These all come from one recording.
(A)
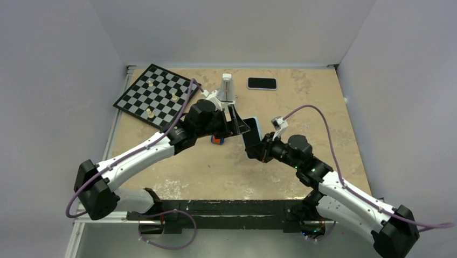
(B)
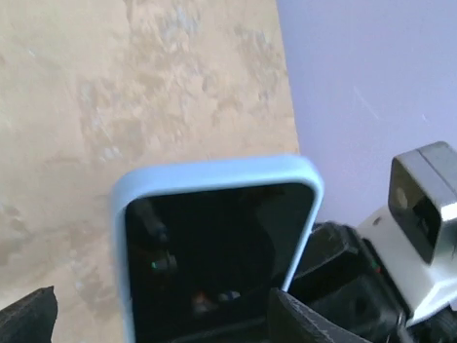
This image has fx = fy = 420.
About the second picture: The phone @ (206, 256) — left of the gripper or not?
No

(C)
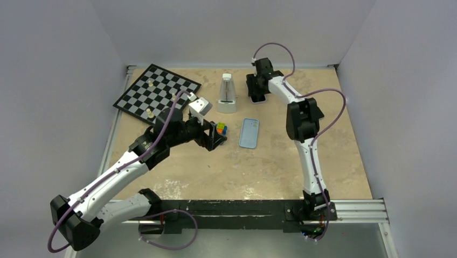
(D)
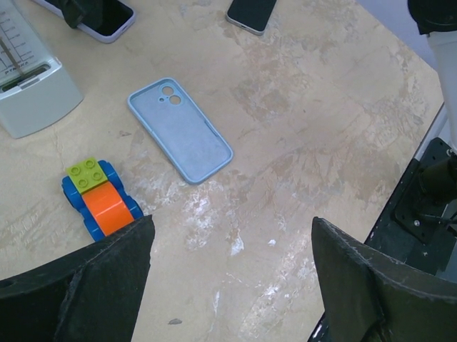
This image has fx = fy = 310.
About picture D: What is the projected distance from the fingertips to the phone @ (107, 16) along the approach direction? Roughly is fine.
39 cm

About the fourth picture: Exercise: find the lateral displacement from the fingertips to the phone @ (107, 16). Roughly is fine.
Left: 20 cm

